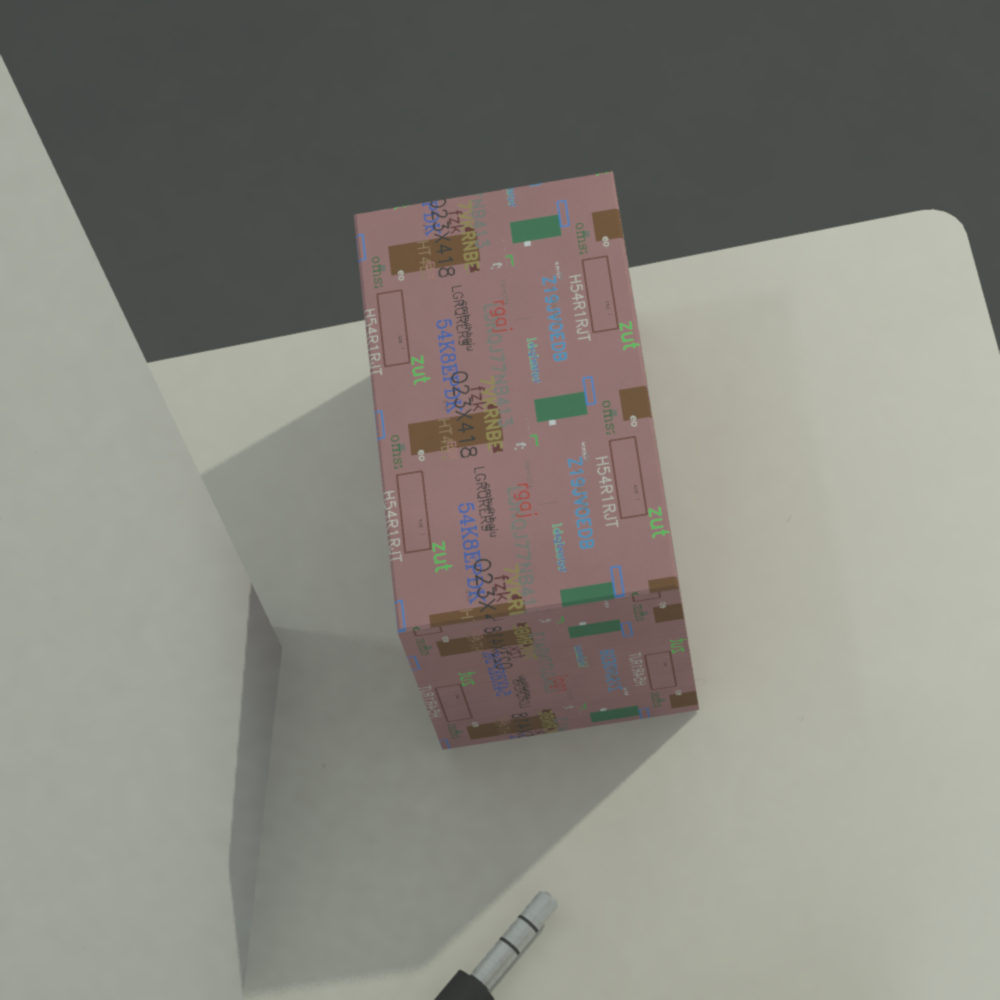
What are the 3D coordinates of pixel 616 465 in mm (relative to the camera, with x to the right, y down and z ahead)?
(29, -9, 705)

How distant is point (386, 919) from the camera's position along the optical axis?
2.427ft

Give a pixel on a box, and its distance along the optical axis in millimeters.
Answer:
[521, 464], 709 millimeters

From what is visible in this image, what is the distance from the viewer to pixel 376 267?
2.433 feet

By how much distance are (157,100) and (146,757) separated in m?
1.411

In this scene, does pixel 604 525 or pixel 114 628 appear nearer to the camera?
pixel 114 628

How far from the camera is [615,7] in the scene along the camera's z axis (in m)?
1.987

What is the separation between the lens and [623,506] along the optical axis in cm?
70.0

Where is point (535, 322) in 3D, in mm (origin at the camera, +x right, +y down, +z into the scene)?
(9, -46, 727)

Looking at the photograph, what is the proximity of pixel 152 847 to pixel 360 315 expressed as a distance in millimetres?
1266

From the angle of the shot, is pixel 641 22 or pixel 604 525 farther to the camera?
pixel 641 22

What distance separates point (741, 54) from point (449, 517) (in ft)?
4.268

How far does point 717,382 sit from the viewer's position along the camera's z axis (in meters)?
0.801

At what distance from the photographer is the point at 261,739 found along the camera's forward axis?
0.755 m

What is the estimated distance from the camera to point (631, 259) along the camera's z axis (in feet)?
6.198

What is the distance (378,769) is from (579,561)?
102 millimetres

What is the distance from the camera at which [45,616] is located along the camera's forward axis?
1.860ft
